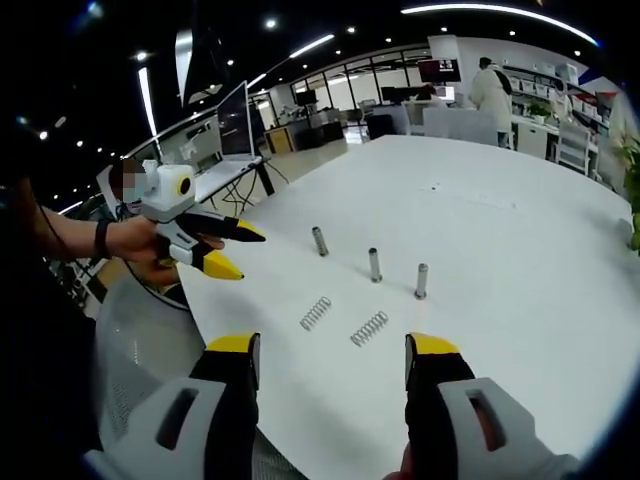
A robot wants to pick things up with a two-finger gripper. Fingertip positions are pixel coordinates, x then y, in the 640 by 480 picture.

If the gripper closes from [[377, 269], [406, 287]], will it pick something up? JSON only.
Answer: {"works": false, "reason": "finger_hits_object"}

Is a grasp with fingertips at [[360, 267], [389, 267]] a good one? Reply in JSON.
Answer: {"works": true}

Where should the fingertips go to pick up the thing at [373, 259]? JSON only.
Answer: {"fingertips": [[355, 266], [395, 266]]}

